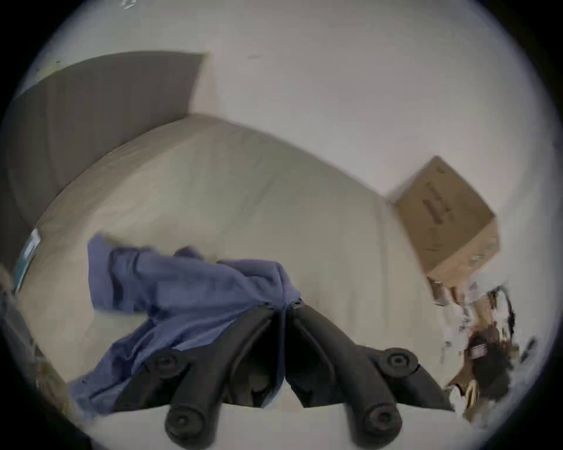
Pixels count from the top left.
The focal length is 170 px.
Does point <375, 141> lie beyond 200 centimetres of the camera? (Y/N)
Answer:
N.
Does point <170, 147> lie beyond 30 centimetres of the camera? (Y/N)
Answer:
Y.
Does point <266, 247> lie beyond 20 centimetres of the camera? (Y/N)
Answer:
Y.
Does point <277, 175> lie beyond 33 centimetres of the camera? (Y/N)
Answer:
Y.
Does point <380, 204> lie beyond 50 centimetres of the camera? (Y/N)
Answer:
Y.
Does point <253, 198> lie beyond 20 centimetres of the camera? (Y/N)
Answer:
Y.
